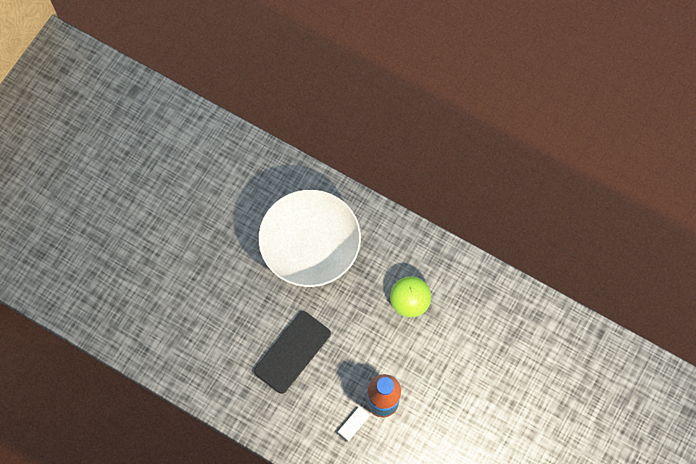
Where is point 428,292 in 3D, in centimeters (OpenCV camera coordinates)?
(15.2, 11.5, 232.1)

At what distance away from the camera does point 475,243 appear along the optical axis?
315.5cm

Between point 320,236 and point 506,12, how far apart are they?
4.051 feet

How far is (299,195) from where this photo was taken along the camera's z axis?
7.832 feet

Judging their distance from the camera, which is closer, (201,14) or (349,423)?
(349,423)

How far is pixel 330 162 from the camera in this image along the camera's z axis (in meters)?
3.226

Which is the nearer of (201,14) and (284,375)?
(284,375)

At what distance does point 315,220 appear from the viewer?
242.0 centimetres

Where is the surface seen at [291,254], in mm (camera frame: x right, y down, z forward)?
(-110, 45, 2401)

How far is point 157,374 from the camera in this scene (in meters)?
2.330

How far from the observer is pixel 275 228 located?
2397 mm

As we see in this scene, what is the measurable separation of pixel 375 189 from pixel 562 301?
3.042 ft

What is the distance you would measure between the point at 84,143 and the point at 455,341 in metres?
0.848

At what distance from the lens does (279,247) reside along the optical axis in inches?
94.41

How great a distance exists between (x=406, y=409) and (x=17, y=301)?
0.781 metres

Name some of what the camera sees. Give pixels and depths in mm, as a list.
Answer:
- bottle [383,395]: 2181 mm
- bowl [309,238]: 2412 mm

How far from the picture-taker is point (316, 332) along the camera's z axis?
2.347 m
